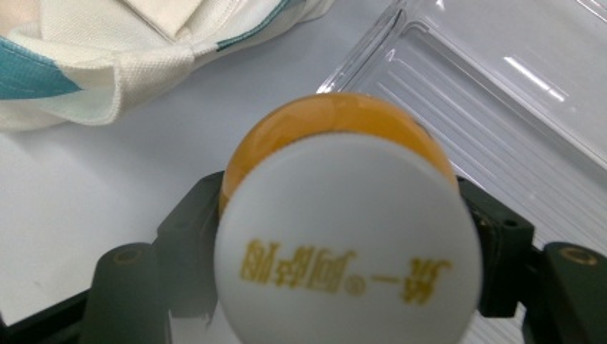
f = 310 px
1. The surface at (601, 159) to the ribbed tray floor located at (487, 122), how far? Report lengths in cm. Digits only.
7.4
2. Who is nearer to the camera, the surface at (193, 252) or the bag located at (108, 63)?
surface at (193, 252)
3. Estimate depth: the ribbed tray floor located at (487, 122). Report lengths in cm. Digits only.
20.0
